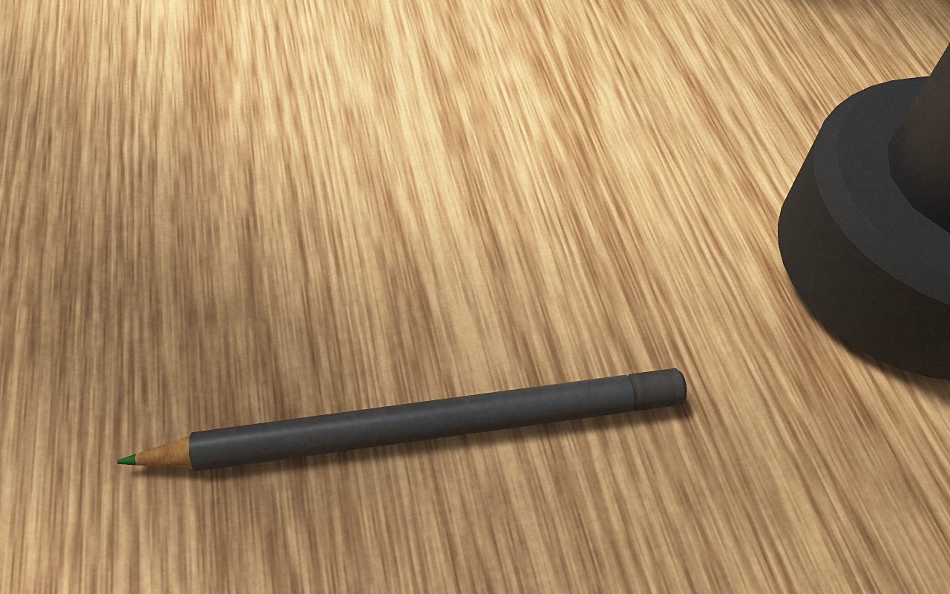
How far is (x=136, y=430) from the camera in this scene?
0.189 m

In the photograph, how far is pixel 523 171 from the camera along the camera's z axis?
0.765ft

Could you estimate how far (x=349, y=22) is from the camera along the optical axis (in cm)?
26.9

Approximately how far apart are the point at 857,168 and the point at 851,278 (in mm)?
25

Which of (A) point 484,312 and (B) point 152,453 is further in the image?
(A) point 484,312

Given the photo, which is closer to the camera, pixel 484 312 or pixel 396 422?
pixel 396 422

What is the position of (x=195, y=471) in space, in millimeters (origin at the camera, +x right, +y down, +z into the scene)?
(-62, 38, 180)

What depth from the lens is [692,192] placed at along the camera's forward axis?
0.751 ft

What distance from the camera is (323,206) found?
22.6cm

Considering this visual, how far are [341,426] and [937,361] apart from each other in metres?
0.137

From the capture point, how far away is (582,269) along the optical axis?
0.703 ft

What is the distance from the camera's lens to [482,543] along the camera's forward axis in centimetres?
17.5

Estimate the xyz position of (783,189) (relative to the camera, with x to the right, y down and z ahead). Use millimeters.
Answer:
(87, -30, 230)

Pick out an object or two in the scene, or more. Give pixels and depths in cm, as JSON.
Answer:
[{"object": "pen", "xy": [417, 421], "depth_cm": 18.1}]

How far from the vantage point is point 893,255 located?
0.176m

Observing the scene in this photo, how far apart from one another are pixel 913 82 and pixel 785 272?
5.6cm

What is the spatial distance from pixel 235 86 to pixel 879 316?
0.192m

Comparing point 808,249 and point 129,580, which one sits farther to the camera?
point 808,249
